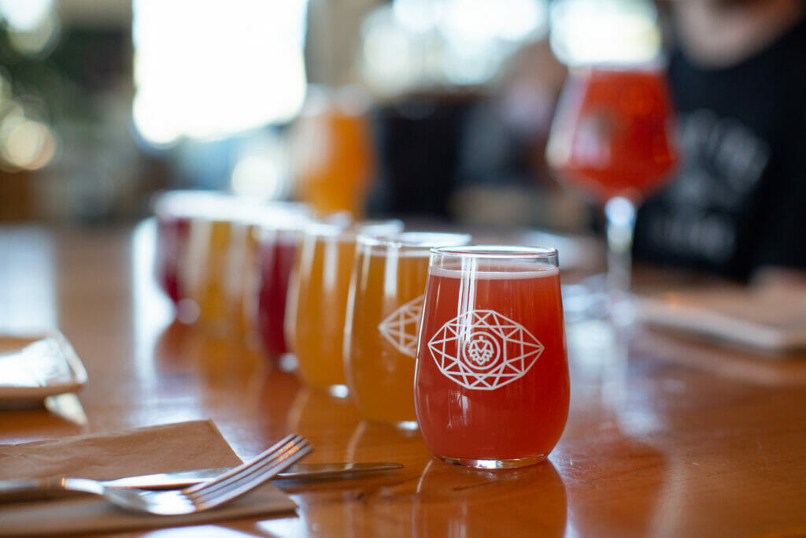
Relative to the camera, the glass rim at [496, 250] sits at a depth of 21.9 in.
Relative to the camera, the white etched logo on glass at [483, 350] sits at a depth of 21.3 in.
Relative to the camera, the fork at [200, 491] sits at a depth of 20.1 in.
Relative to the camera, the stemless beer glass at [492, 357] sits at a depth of 21.3 in.
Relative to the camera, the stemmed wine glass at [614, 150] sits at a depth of 38.3 in.
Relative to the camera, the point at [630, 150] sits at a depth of 38.3 in.
